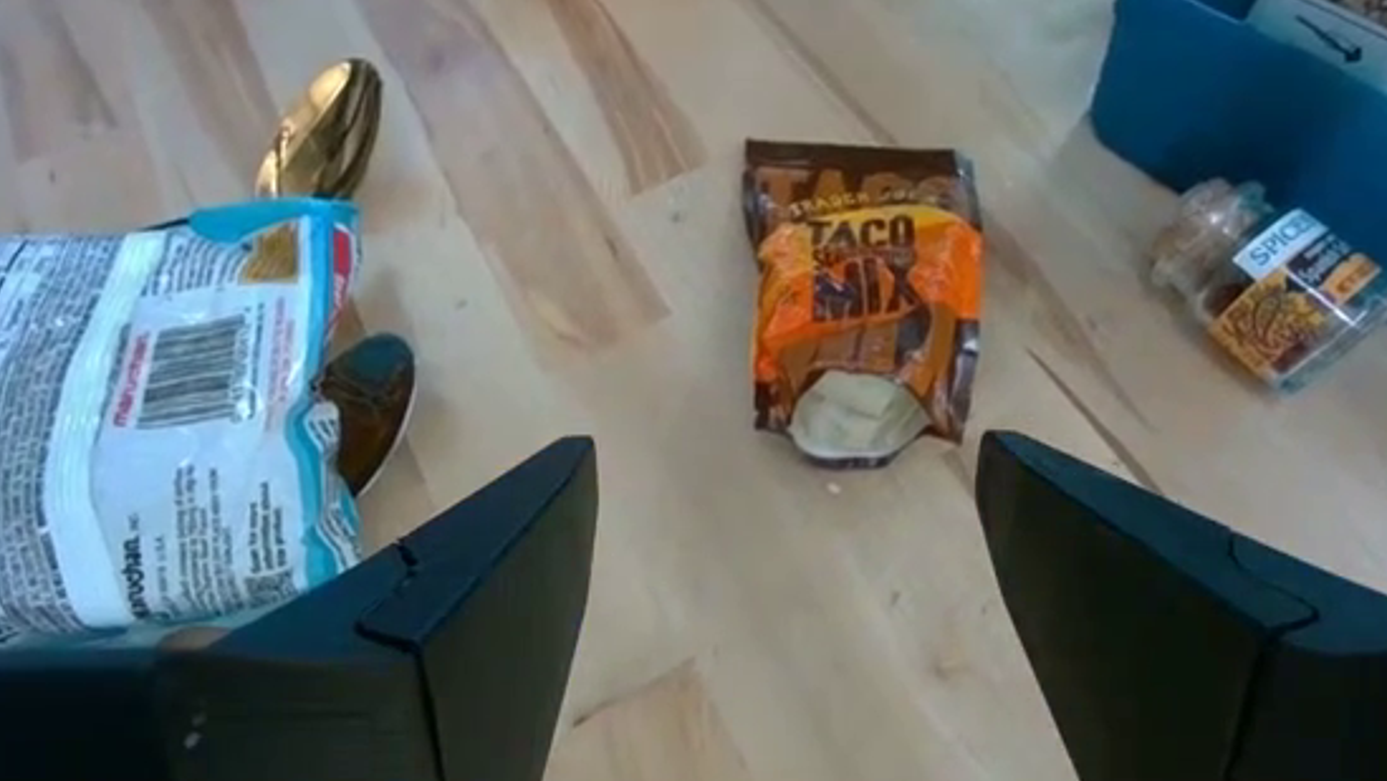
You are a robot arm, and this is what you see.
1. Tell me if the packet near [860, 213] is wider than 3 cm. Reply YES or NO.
YES
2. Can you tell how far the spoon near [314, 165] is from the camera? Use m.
0.268 m
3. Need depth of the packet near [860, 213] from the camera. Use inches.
10.7 in
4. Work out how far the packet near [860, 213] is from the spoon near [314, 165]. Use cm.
17.9 cm
